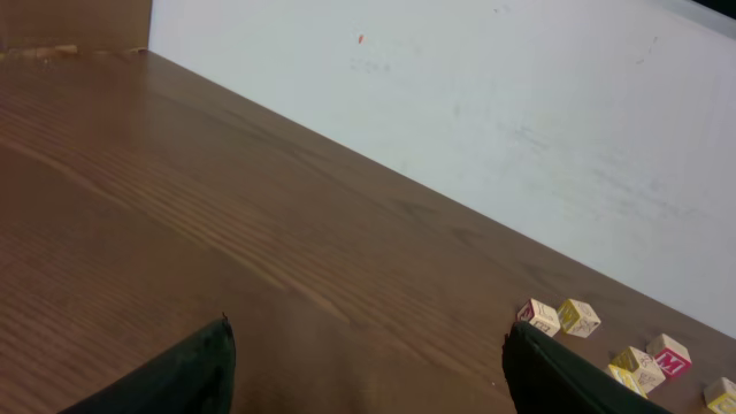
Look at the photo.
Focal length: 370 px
In a 1x2 grid whose cells are indexed by increasing x, which cell contains the yellow cube at pixel column 633, row 360, column 1 or column 0? Answer in JSON.
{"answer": "column 1"}

To centre the yellow-sided cube at pixel column 579, row 317, which direction would be counterproductive to pan, left or right? Answer in JSON.
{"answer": "left"}

Turn this photo upside down. Is the gripper then to the right or left of the yellow-sided cube at pixel column 579, row 317? Answer in JSON.
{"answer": "right"}

Is more or less of the yellow cube at pixel column 633, row 360 found on the photo's right half than on its left half? Answer in JSON.
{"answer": "more"}

